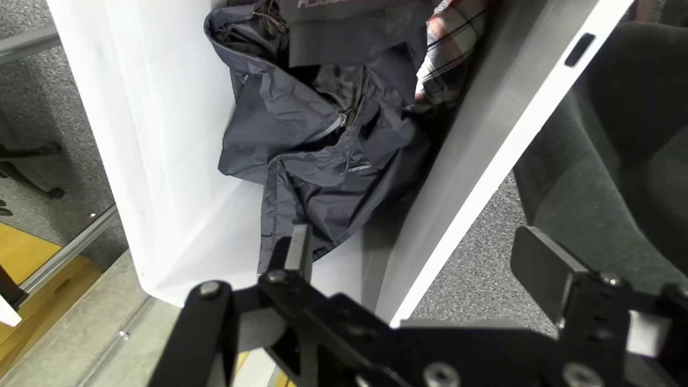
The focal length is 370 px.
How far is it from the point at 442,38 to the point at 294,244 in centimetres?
42.8

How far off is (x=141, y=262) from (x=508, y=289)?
4.265 ft

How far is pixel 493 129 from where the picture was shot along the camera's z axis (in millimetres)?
299

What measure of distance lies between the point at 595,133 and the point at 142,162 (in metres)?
0.502

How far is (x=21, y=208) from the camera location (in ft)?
7.223

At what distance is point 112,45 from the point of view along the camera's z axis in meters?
0.360

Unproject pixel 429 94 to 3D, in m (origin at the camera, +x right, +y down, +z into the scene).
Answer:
(0.129, -0.139, 0.519)

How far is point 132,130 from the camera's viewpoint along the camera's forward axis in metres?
0.430

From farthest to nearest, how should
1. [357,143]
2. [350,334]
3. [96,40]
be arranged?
[357,143], [96,40], [350,334]

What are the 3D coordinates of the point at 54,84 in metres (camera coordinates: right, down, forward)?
(-1.128, -0.433, 1.463)

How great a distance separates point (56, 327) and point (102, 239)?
0.616 metres

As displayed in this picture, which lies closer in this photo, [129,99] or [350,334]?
[350,334]

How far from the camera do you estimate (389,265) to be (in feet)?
2.289

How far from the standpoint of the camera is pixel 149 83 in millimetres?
428

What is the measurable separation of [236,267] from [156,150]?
26.8cm

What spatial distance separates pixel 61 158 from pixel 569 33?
2.138 m

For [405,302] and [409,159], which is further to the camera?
[409,159]

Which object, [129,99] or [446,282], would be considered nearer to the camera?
[129,99]

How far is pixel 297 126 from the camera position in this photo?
50.5cm

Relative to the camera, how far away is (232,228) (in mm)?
728

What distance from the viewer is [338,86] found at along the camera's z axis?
46.5 cm

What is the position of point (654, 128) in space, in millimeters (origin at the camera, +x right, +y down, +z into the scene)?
(265, -54, 310)

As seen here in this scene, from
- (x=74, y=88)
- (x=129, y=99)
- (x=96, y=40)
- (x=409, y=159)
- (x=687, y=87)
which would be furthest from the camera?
(x=74, y=88)
